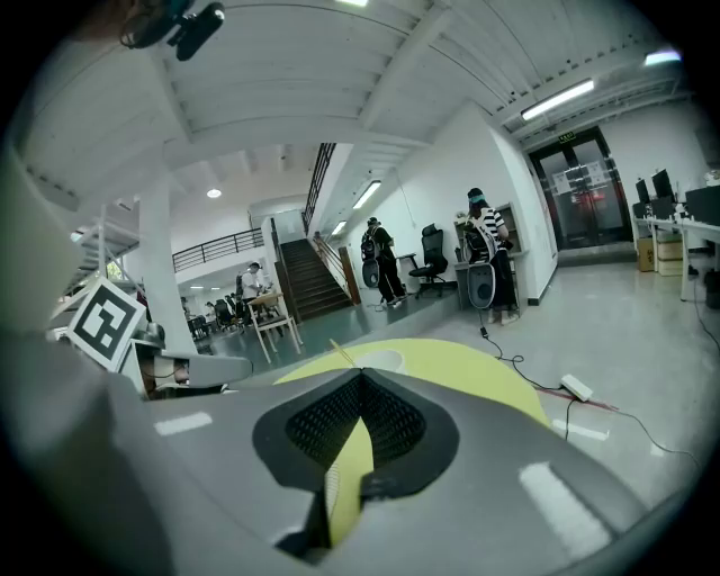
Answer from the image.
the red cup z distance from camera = No red cup in view
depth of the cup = 0.33 metres
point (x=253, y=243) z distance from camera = 6.80 metres
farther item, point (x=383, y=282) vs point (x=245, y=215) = Point (x=245, y=215)
